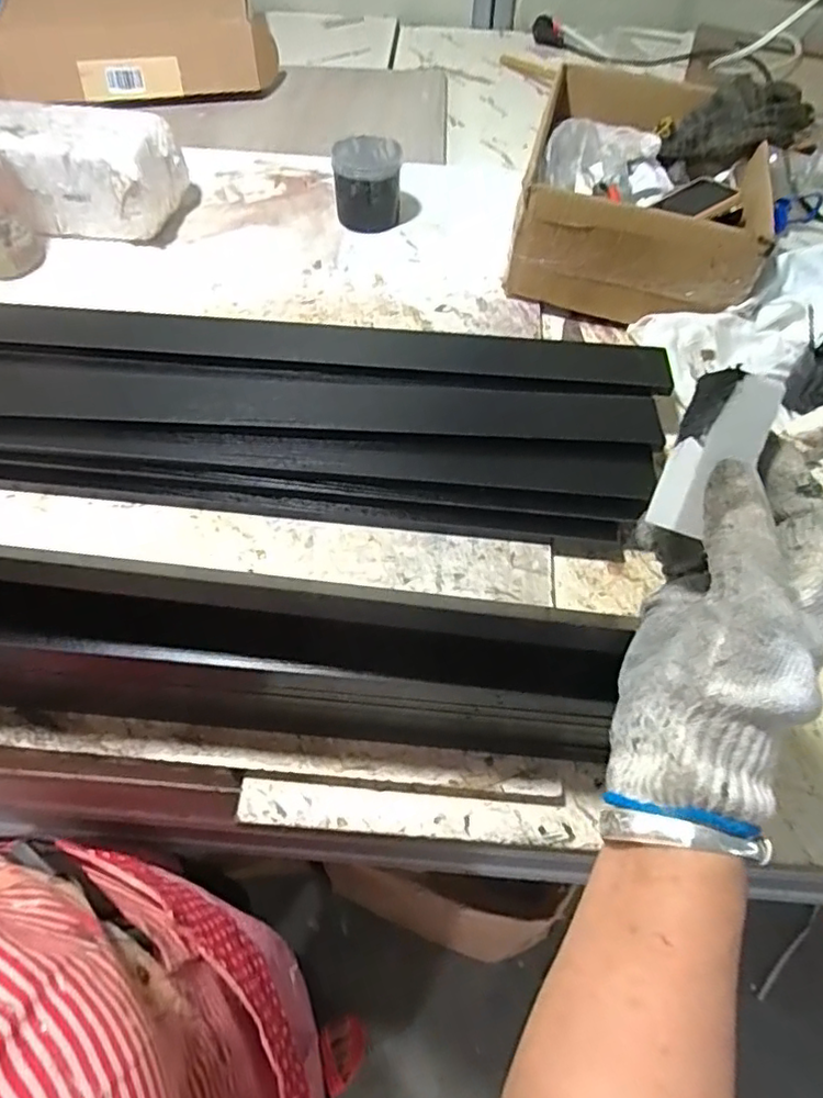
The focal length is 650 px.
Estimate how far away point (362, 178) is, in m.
0.75
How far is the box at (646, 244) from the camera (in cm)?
74.6
